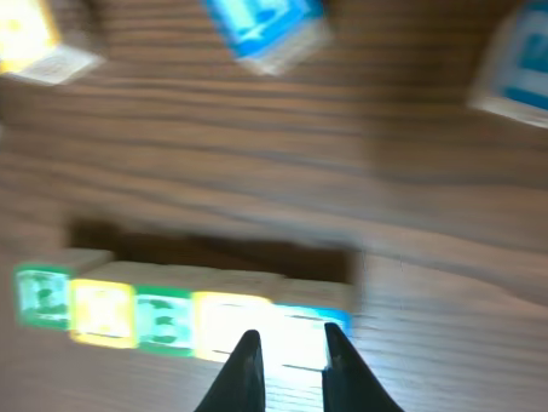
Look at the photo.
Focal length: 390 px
Could you tell me how far to the left or right the yellow block at <103, 326> is from the fingers in m? Positive means right.
-0.079
From this vantage point, how far off is the yellow block at <103, 326> in m?
0.173
